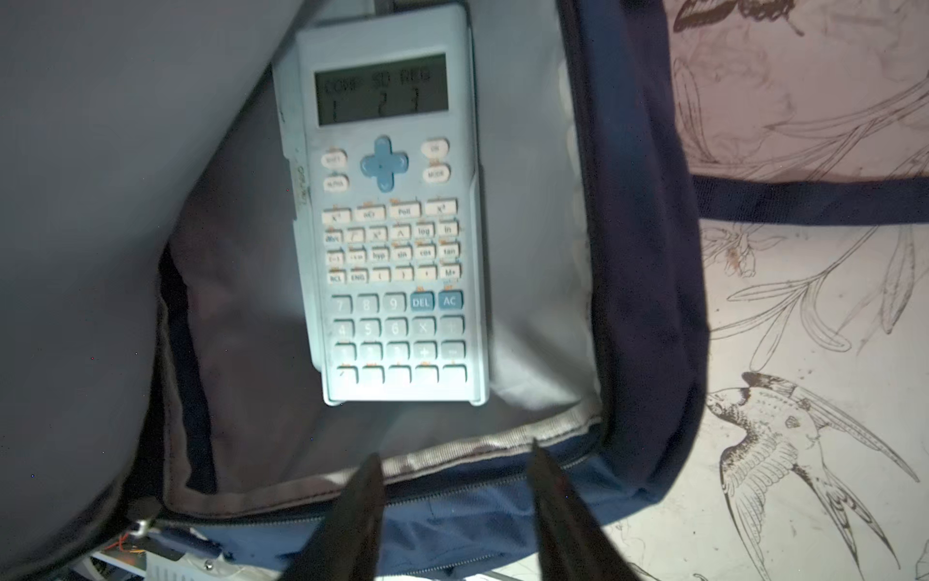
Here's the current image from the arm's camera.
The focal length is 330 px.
the light blue calculator at pixel (x=397, y=241) vertical alignment error from the tool axis, hand camera ... up: 4 cm
the light blue calculator at pixel (x=397, y=241) forward offset from fingertips along the gripper's pointing direction ... 7 cm
left or right from the gripper to the light blue calculator at pixel (x=397, y=241) ... left
